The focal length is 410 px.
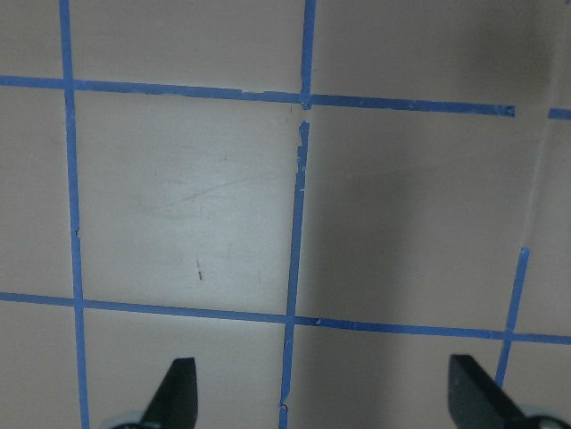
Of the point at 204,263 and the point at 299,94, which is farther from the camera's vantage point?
the point at 204,263

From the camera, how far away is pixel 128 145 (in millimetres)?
427

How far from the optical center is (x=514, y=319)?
0.45 metres

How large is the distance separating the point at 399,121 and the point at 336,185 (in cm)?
8.8

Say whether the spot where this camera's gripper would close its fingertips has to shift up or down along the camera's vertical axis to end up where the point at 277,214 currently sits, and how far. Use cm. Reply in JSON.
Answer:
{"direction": "up", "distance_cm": 5.9}

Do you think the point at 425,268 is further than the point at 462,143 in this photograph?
Yes

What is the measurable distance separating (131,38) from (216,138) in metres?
0.12

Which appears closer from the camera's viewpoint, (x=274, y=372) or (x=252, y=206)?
(x=252, y=206)

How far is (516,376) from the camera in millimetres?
466

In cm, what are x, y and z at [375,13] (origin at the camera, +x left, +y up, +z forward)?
(-8.2, 19.0, 38.9)

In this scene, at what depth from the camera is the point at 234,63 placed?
1.327ft

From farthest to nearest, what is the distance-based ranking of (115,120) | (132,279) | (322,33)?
(132,279) → (115,120) → (322,33)

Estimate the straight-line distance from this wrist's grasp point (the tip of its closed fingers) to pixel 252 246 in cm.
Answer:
29.1

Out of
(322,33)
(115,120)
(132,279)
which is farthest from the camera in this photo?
(132,279)

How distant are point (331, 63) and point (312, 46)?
23 mm

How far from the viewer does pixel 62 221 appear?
448 mm

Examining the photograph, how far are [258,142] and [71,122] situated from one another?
19.3 cm

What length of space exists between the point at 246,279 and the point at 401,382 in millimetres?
214

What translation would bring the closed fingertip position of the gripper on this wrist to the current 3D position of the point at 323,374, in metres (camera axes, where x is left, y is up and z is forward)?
(-0.028, -0.124, 0.315)

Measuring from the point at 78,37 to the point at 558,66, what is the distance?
1.527ft

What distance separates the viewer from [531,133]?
407 mm

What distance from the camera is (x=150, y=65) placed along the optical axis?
40.8cm

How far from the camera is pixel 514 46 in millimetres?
390

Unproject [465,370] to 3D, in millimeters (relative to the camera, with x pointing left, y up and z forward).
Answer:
(-56, -49, 131)

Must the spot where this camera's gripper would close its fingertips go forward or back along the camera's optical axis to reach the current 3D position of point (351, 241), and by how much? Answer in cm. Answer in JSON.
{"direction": "forward", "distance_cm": 27.9}

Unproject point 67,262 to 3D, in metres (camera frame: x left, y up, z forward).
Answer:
(0.245, -0.051, 0.458)

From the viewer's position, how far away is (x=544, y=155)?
1.349 feet
